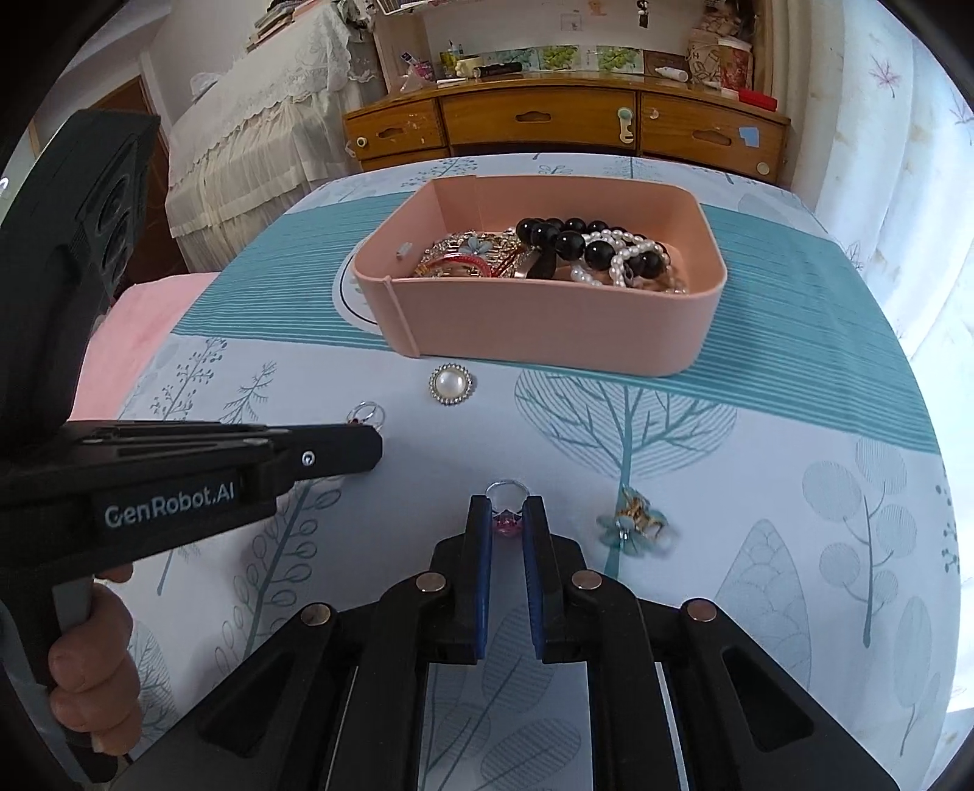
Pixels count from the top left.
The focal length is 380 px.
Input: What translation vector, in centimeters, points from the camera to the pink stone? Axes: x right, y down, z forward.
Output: (0.5, 3.9, 13.4)
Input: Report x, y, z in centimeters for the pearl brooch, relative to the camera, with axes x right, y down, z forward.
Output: (-2.2, -1.5, 18.6)
